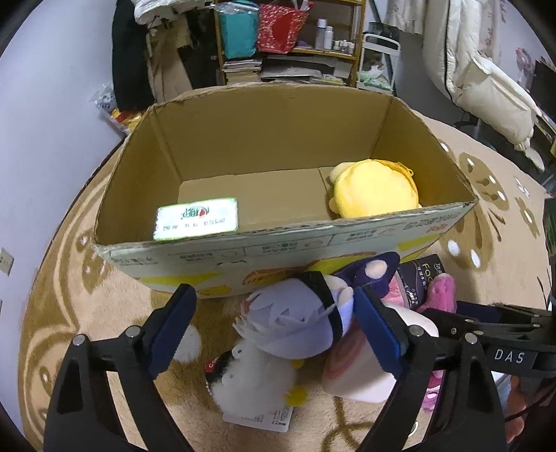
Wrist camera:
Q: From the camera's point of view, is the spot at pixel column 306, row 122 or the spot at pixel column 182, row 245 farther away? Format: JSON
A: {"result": "spot at pixel column 306, row 122"}
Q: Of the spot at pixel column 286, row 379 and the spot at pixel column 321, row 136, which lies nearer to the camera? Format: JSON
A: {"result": "spot at pixel column 286, row 379"}
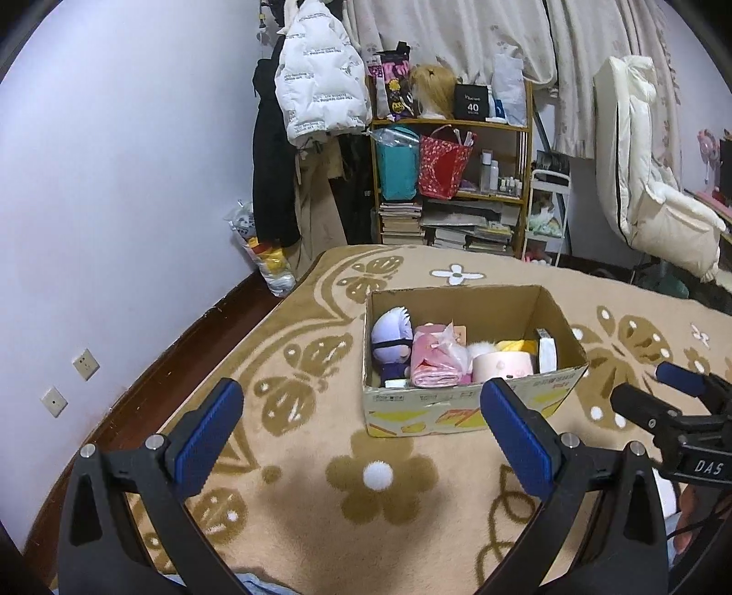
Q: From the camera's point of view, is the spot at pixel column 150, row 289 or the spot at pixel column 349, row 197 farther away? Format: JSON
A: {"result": "spot at pixel column 349, row 197"}
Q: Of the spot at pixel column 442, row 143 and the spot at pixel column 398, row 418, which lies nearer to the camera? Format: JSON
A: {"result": "spot at pixel column 398, row 418"}
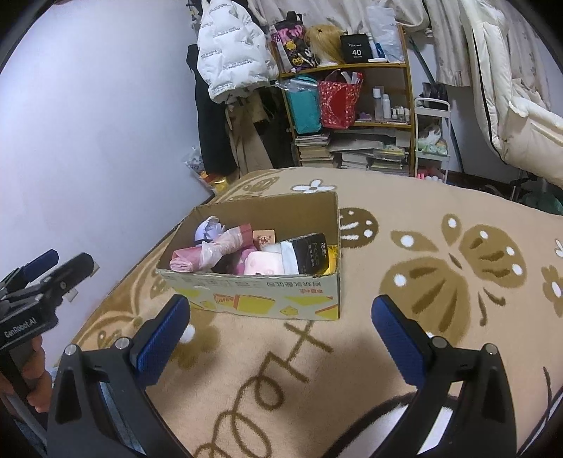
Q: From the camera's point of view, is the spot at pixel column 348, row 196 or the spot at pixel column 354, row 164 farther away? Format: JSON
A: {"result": "spot at pixel column 354, row 164"}
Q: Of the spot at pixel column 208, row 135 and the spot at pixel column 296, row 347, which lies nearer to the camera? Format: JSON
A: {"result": "spot at pixel column 296, row 347"}
